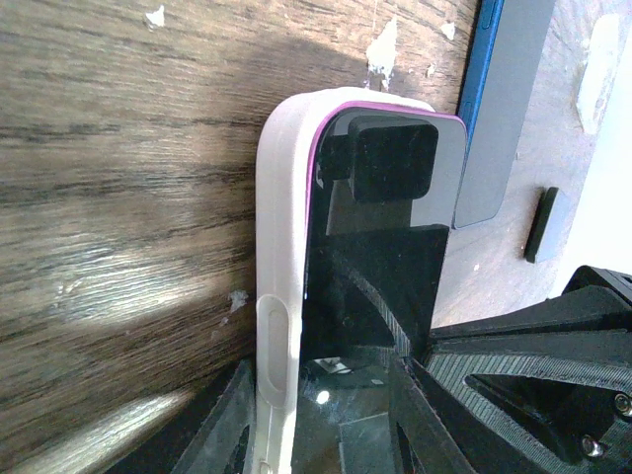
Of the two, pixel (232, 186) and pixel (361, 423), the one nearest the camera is pixel (232, 186).
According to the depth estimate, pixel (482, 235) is 23 cm from the camera.
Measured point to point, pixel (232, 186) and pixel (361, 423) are 8 cm apart.
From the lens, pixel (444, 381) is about 14 cm away.
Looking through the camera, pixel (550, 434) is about 15 cm away.
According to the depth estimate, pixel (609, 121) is 59 cm from the camera.
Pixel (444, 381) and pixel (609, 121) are 65 cm apart.
